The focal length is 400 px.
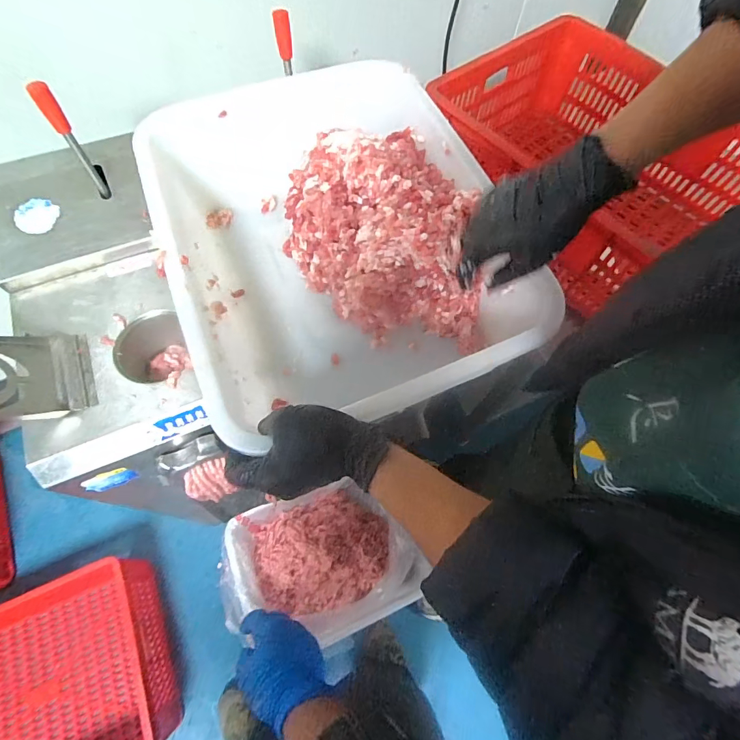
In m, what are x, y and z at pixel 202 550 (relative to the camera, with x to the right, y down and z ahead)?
(-0.459, 0.493, 1.105)

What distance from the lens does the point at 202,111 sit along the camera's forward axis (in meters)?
0.49

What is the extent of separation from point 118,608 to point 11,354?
820mm

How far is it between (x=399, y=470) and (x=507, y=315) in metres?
0.24

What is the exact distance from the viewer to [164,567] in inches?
41.58

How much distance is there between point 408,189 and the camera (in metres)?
0.47

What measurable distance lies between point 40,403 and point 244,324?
26.0cm

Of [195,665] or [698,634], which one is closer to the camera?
[698,634]

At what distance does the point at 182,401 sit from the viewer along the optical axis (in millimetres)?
500

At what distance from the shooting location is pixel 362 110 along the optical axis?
558 millimetres

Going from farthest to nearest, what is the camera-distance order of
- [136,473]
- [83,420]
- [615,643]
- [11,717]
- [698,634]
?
[11,717] → [136,473] → [83,420] → [615,643] → [698,634]

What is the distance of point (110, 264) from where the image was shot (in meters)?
0.58

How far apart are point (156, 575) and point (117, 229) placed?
0.88 m

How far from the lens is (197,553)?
1.10 m

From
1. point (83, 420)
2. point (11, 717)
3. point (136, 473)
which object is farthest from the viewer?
point (11, 717)

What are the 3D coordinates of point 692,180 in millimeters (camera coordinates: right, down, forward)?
(231, -136, 289)

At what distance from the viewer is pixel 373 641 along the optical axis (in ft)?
3.21

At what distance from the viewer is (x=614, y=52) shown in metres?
0.73

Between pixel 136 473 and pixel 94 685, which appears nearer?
pixel 136 473

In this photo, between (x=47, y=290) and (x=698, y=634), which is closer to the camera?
(x=698, y=634)

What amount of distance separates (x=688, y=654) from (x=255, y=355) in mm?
445

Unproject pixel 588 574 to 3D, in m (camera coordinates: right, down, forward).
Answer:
(0.124, 0.116, 0.228)

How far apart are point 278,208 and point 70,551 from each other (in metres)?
1.06
